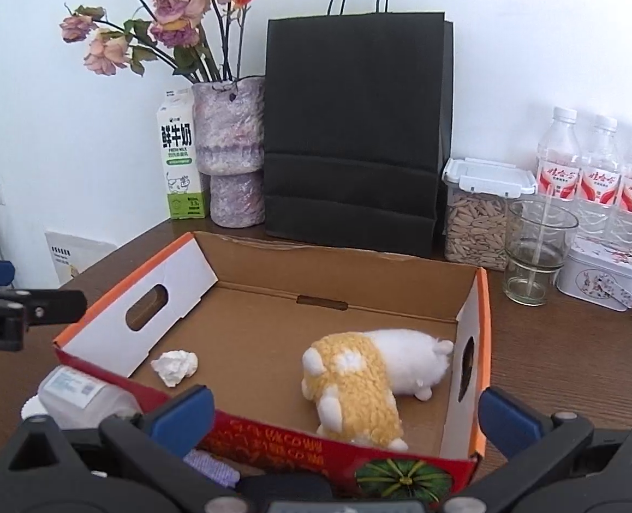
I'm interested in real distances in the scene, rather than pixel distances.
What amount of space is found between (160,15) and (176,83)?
302 mm

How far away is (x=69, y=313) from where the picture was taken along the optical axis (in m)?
0.19

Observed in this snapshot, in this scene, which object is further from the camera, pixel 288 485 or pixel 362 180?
pixel 362 180

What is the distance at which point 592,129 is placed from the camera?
443mm

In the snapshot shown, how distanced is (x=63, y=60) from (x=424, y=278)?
1.06 meters

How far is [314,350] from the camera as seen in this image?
297mm

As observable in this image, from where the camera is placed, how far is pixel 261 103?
0.59 m

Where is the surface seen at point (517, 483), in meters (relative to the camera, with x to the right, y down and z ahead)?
(0.034, 0.039, 0.056)

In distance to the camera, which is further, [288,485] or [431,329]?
[431,329]

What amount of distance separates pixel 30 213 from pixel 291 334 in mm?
1293

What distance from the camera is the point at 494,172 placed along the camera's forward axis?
491mm

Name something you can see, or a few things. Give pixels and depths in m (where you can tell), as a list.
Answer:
- water bottles (597, 167)
- cardboard box (172, 290): 0.425 m

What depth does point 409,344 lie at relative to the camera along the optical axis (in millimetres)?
309

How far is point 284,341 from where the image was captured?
397mm

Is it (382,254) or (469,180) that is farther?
(469,180)

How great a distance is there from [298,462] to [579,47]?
0.60 m

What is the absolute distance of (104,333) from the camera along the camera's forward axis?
0.33 metres

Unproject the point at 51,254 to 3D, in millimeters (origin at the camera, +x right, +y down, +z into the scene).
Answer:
(-936, -27, 1216)
